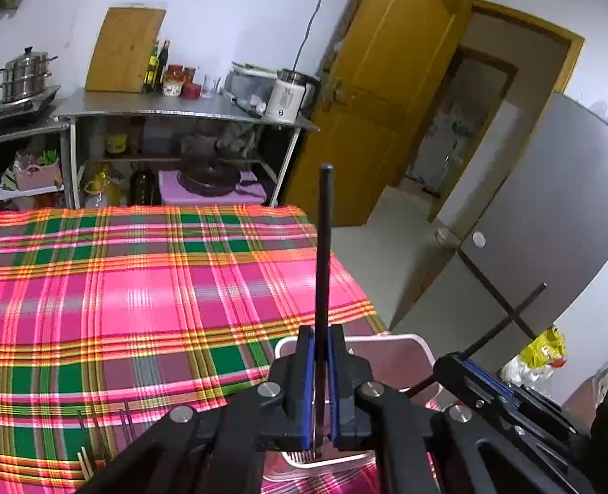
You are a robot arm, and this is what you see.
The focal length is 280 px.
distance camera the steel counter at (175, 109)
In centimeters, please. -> 95.3 cm
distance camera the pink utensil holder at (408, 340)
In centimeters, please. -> 24.8 cm
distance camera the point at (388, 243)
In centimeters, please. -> 213.1 cm
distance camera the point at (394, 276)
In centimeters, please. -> 180.6 cm
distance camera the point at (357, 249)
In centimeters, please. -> 190.7 cm
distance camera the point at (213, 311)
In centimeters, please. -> 36.0 cm
